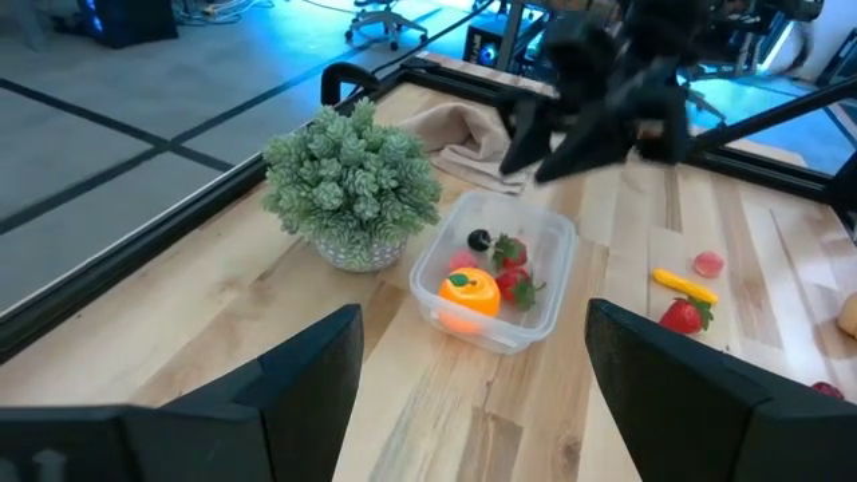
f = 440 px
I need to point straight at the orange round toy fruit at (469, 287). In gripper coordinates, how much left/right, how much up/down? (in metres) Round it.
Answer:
0.02m to the right, 0.10m down
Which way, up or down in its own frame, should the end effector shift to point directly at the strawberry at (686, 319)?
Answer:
Down
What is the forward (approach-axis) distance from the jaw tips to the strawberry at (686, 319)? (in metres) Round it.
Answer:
0.26m
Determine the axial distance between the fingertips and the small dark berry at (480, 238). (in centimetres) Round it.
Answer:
33cm
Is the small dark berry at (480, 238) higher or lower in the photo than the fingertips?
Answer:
Higher
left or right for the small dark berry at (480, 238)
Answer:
Right
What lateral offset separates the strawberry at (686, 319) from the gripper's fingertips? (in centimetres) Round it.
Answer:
23cm to the right
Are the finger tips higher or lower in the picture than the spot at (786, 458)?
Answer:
Higher
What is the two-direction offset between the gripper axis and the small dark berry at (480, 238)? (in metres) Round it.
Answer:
0.04m to the right, 0.09m down
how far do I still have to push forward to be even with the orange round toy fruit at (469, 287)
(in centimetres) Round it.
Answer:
23cm
